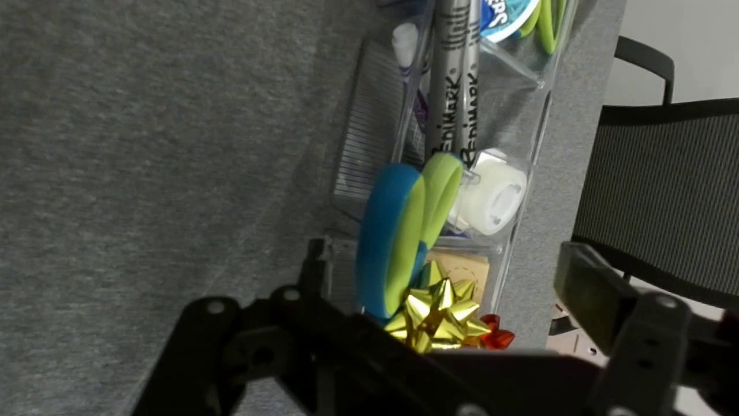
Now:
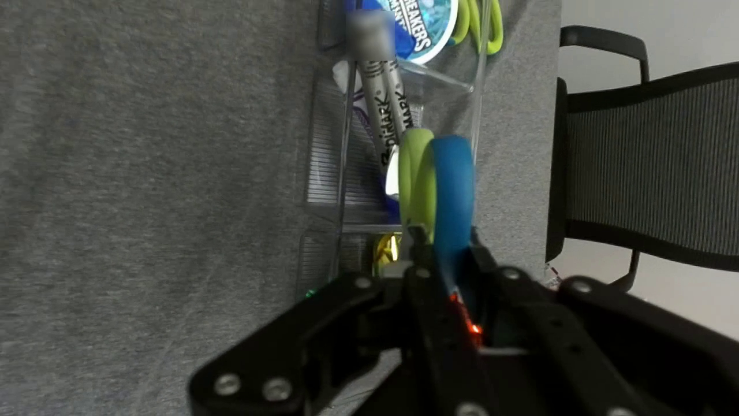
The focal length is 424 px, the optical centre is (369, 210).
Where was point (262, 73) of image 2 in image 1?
[304, 39]
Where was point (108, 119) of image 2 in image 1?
[95, 74]
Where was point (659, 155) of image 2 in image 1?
[669, 181]
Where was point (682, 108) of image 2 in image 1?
[701, 137]
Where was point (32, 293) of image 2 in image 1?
out of view
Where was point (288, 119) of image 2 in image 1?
[326, 102]
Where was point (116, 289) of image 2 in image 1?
[84, 302]
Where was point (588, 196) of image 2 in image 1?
[589, 212]
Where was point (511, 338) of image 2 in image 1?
on the gripper
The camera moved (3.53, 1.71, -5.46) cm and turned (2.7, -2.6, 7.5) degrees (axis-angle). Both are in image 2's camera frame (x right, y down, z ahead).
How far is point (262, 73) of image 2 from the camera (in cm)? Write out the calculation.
Match in image 1: (304, 39)
Lens distortion: small
Without the rotation = (304, 39) rotated by (-2.7, 2.6, -7.5) degrees = (305, 71)
Disparity in x = 305 - 262 = 43 px
Pixels from centre = 305 - 369 = -64 px
Depth = (focal length * move right - pixels from centre * move ahead) / disparity = (424 * 3.53 - (-64) * (-5.46)) / 43 = (1496.72 - 349.44) / 43 = 1147.28 / 43 = 26.7 cm
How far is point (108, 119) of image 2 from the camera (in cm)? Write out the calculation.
Match in image 1: (95, 74)
Lens distortion: small
Without the rotation = (95, 74) rotated by (-2.7, 2.6, -7.5) degrees = (111, 133)
Disparity in y = 133 - 119 = 14 px
Pixels from centre = 133 - 210 = -77 px
Depth = (focal length * move down - pixels from centre * move ahead) / disparity = (424 * 1.71 - (-77) * (-5.46)) / 14 = (725.04 - 420.42) / 14 = 304.62 / 14 = 21.8 cm
